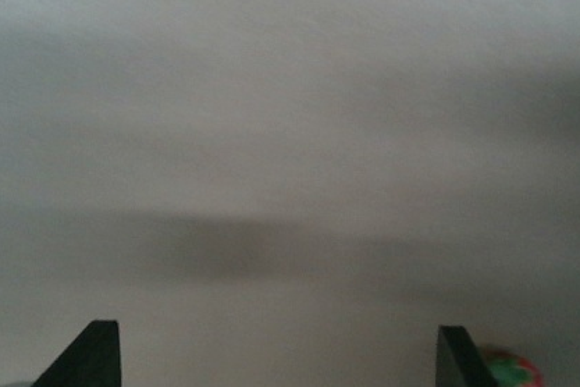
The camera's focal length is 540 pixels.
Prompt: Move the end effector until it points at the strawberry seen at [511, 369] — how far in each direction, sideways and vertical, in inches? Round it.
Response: Move 4 inches right and 2 inches down to align with the strawberry seen at [511, 369].

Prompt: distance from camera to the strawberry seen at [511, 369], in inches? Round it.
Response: That's 10 inches.

